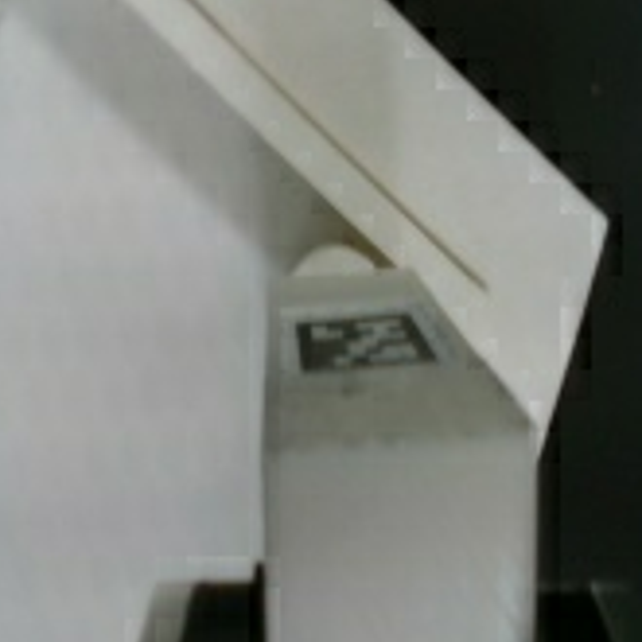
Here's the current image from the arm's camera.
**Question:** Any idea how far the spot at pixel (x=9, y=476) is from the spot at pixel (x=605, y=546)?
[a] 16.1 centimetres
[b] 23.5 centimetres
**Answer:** a

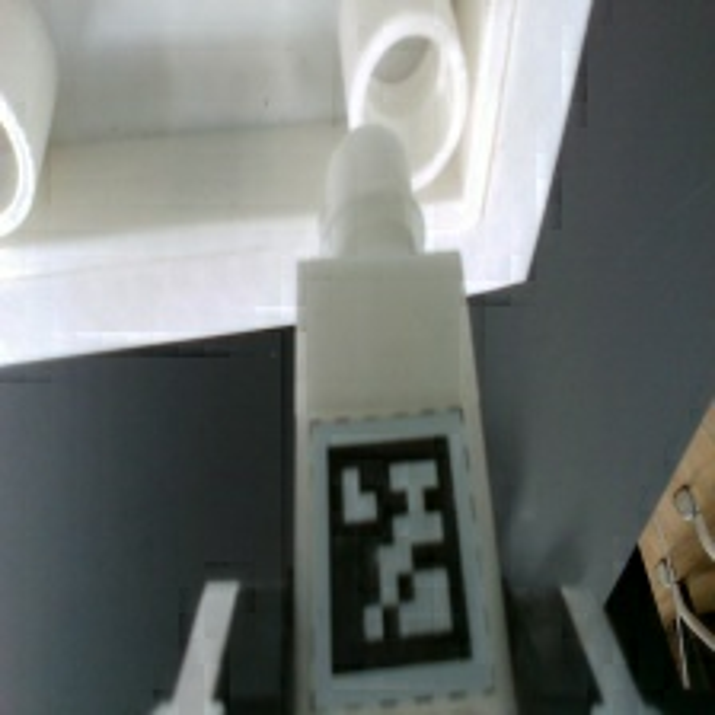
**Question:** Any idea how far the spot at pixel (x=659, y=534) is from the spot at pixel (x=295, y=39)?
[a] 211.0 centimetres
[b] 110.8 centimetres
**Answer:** a

